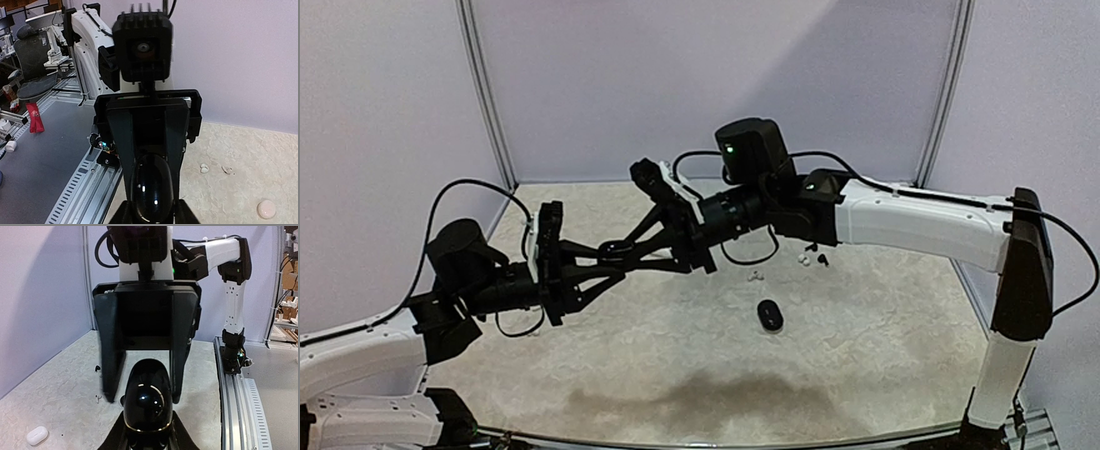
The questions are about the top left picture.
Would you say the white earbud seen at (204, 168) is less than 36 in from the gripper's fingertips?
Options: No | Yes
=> Yes
